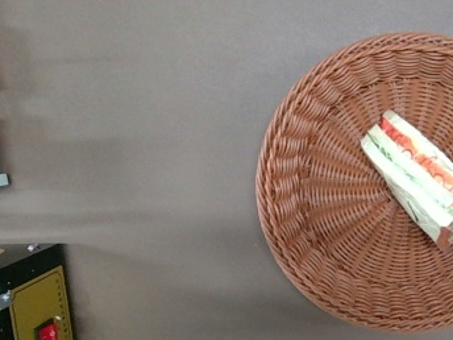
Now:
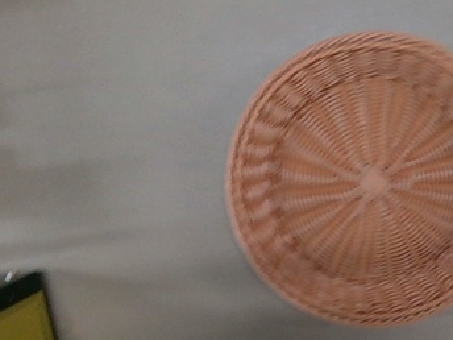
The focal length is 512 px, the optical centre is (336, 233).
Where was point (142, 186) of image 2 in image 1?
[170, 168]
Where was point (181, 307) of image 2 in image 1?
[198, 293]
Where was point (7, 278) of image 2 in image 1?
[29, 249]
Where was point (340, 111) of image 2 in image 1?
[377, 110]
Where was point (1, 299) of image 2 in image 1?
[22, 273]
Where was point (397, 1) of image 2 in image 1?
[446, 2]
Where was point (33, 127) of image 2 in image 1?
[65, 99]
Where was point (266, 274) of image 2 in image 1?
[288, 270]
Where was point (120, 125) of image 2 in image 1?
[153, 105]
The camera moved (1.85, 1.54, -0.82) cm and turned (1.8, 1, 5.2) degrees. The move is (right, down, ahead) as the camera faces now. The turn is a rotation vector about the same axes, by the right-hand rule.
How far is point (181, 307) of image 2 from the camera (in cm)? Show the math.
Same point in image 1: (198, 293)
Lens distortion: small
Without the rotation = (198, 293) rotated by (-1.8, -1, -5.2) degrees = (195, 322)
Shift in y = 322 - 307 = 15 px
Pixels from centre = 322 - 233 = 89 px
Depth = (focal length * move down - pixels from centre * move ahead) / shift = (512 * 1.54 - 89 * (-0.82)) / 15 = (788.48 - (-72.98)) / 15 = 861.46 / 15 = 57.4 cm
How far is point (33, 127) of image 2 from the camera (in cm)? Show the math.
Same point in image 1: (65, 99)
Lens distortion: small
Without the rotation = (65, 99) rotated by (-1.8, -1, -5.2) degrees = (45, 140)
Shift in y = 140 - 127 = 13 px
Pixels from centre = 140 - 233 = -93 px
Depth = (focal length * move down - pixels from centre * move ahead) / shift = (512 * 1.54 - (-93) * (-0.82)) / 13 = (788.48 - 76.26) / 13 = 712.22 / 13 = 54.8 cm
